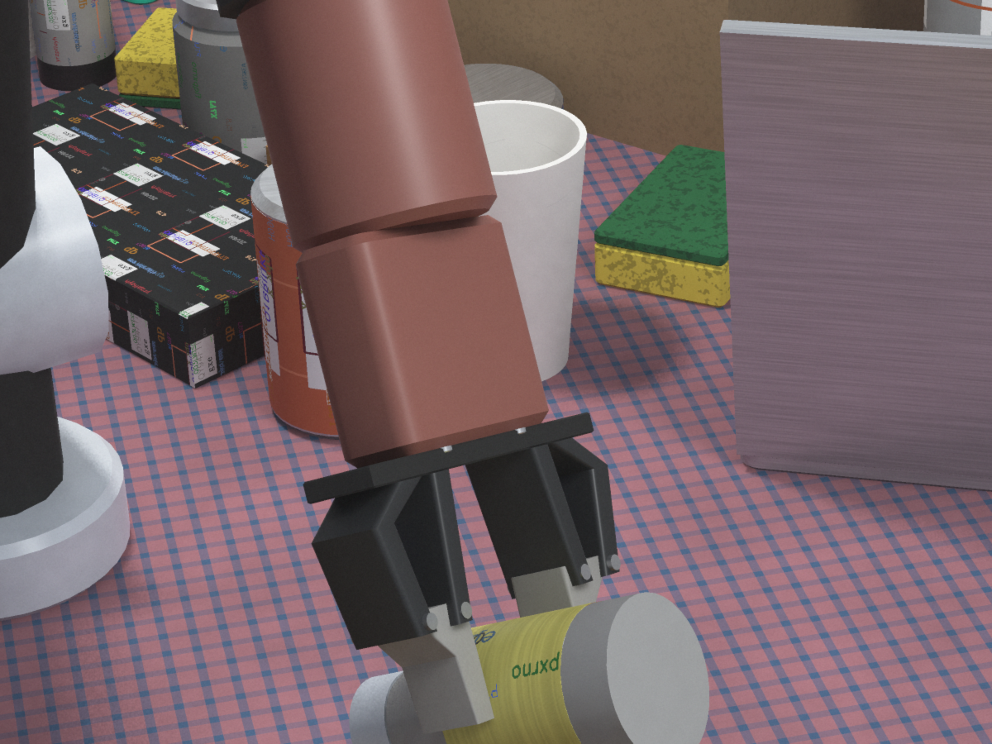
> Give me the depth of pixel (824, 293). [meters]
1.17 meters
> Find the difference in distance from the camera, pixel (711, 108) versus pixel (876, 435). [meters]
0.26 meters
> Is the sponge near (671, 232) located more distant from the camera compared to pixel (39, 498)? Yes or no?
yes
